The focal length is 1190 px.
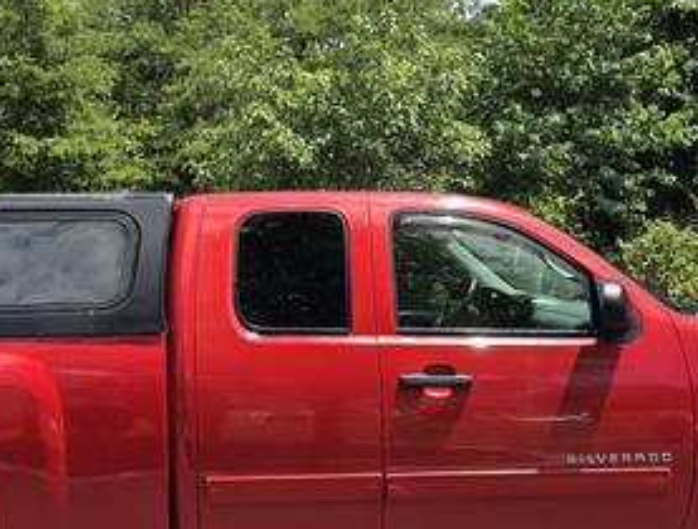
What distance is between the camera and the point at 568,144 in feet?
54.5

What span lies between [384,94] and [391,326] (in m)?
9.75

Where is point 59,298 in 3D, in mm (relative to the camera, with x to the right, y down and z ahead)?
(-1154, 136, 4659)

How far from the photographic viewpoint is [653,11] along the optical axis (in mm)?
18852

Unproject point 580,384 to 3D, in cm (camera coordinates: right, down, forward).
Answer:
(92, 48, 487)

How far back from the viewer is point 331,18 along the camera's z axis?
736 inches

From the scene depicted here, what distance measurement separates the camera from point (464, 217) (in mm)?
5096

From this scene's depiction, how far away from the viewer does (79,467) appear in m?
4.53

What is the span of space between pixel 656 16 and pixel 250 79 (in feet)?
24.2

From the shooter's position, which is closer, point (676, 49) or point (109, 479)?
point (109, 479)

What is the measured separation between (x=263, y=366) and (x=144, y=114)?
1789 cm

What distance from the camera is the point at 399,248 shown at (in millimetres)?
4976

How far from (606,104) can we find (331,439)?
13390 millimetres

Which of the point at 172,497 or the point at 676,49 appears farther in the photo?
the point at 676,49

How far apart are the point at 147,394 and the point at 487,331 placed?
140 cm

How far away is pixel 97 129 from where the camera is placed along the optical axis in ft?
65.7

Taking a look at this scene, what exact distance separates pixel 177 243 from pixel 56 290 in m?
0.54

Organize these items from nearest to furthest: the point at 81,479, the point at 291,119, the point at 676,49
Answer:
the point at 81,479
the point at 291,119
the point at 676,49

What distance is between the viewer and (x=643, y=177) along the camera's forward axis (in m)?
17.2

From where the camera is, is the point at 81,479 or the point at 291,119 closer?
the point at 81,479

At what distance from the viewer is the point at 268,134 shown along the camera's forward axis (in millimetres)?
14296

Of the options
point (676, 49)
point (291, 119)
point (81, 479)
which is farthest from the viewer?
point (676, 49)

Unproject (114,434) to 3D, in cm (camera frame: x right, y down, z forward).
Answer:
(-90, 65, 454)
